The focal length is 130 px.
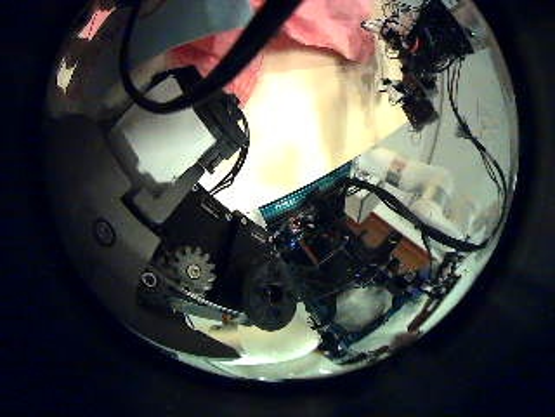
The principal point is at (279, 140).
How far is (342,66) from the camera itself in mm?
225

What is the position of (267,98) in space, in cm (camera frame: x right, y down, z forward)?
(-1.7, -6.2, 18.7)

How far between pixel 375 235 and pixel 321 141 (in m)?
1.586

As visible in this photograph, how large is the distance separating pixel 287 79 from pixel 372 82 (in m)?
0.249

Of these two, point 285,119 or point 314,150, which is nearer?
point 285,119

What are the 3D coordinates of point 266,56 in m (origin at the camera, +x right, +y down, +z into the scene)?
(-0.019, -0.120, 0.167)

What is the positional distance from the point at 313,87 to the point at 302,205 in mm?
327

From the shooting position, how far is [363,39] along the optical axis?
22.2 cm

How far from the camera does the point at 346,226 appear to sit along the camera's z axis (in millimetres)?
260

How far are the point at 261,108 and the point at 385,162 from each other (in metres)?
0.372

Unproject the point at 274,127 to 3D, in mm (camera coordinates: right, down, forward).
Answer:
(-7, -21, 206)

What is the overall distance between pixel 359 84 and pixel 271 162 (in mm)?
262

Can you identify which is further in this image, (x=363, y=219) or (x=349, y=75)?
(x=363, y=219)

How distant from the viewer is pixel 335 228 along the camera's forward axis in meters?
0.272

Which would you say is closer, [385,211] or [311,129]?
[311,129]

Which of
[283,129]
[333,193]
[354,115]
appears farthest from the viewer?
[333,193]

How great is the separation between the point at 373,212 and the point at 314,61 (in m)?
1.701

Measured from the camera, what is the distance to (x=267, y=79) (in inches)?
7.05

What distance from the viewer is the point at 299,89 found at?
0.667 ft

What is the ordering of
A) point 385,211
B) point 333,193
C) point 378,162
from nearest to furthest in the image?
point 378,162, point 333,193, point 385,211

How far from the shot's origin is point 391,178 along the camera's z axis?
0.946ft

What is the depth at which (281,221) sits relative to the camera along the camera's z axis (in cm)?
35.7

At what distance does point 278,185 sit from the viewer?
244mm
